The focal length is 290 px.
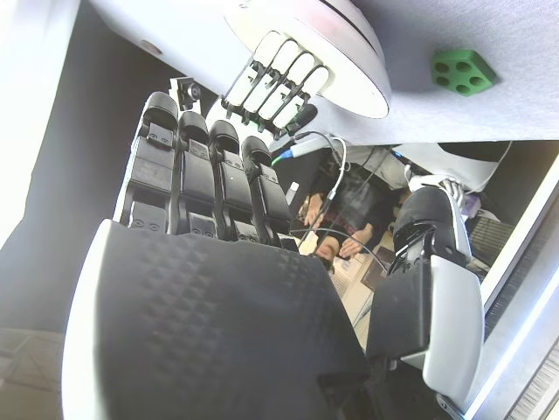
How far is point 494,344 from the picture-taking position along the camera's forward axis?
0.416 m

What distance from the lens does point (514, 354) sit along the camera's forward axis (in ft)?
1.276

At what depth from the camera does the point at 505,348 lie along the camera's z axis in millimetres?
401

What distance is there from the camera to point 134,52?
775 mm

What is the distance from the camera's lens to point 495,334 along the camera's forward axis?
1.376 feet

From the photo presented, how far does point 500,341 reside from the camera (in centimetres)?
41.0
